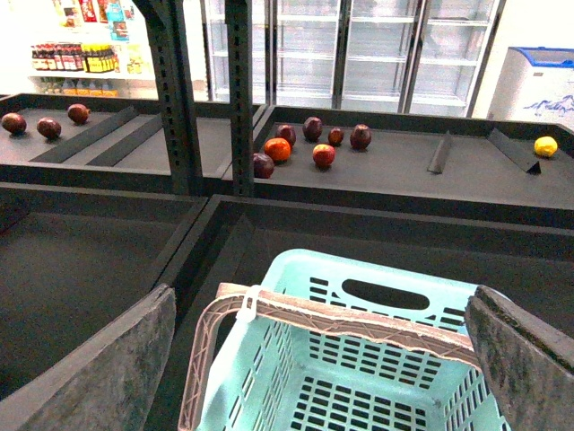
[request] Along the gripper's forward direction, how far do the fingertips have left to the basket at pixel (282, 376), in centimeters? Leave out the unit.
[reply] 23.0
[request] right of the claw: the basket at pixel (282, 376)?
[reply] no
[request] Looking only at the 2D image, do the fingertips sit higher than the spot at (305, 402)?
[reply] yes
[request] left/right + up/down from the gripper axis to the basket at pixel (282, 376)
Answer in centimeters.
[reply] 1.6 left, 35.4 down
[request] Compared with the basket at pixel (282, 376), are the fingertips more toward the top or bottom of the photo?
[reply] top
